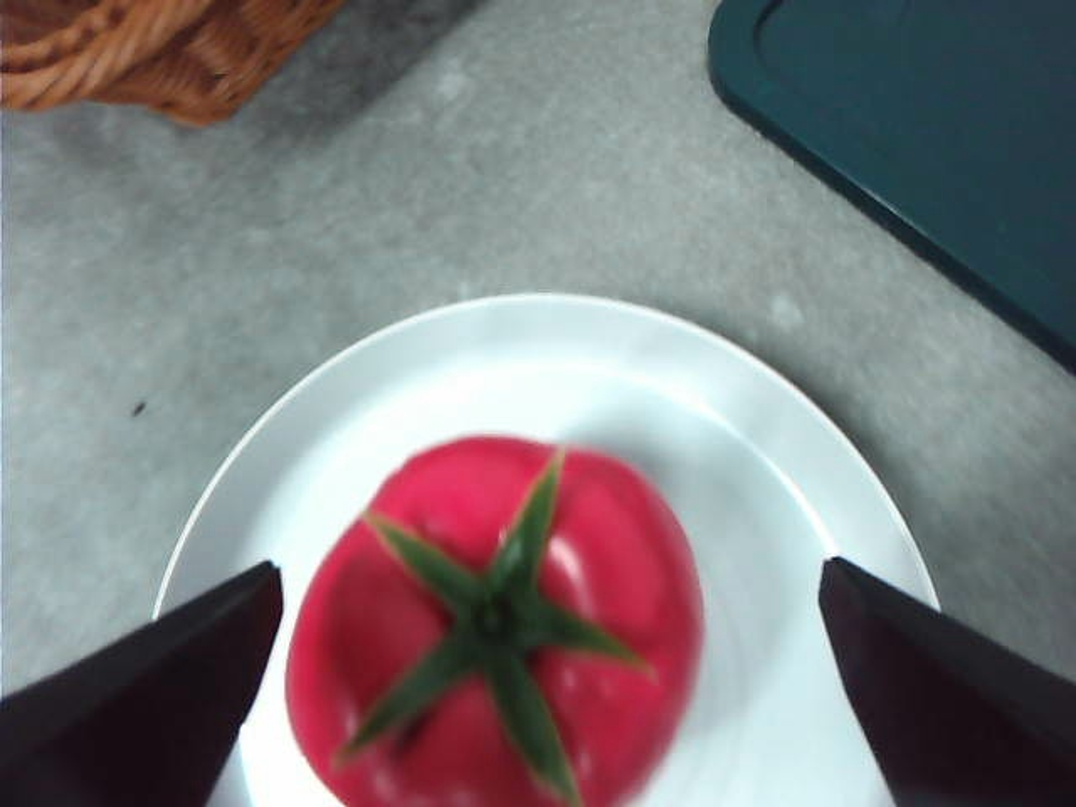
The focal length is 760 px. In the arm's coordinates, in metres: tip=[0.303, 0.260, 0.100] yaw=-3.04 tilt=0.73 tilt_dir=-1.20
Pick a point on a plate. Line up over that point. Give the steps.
Plate: at (725, 436)
Going straight down, the gripper lands at: (570, 589)
Error right in the image ≈ 0.028 m
Error up in the image ≈ 0.040 m
Image right, in the arm's axes = (cos(yaw), sin(yaw)) = (cos(-3.04), sin(-3.04)) = (-0.995, -0.101)
Image up, in the arm's axes = (-sin(yaw), cos(yaw)) = (0.101, -0.995)
Move = error right * image right + error up * image up = 0.028 * (-0.995, -0.101) + 0.040 * (0.101, -0.995) = (-0.024, -0.043) m
Goal = tip + move = (0.303, 0.260) + (-0.024, -0.043) = (0.279, 0.217) m
Distance to move = sqrt((-0.024)^2 + (-0.043)^2) = 0.049 m
Lined up before the move (within 0.02 m)? 0.049 >= 0.02, so no
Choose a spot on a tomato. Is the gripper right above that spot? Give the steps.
Tomato: at (498, 632)
Going straight down, the gripper lands at: (570, 589)
Error right in the image ≈ -0.012 m
Error up in the image ≈ -0.008 m
Image right, in the arm's axes = (cos(yaw), sin(yaw)) = (cos(-3.04), sin(-3.04)) = (-0.995, -0.101)
Image up, in the arm's axes = (-sin(yaw), cos(yaw)) = (0.101, -0.995)
Move = error right * image right + error up * image up = -0.012 * (-0.995, -0.101) + (-0.008) * (0.101, -0.995) = (0.011, 0.009) m
Goal = tip + move = (0.303, 0.260) + (0.011, 0.009) = (0.314, 0.269) m
Distance to move = sqrt(0.011^2 + 0.009^2) = 0.014 m
Lined up (within 0.02 m)? 0.014 < 0.02, so yes
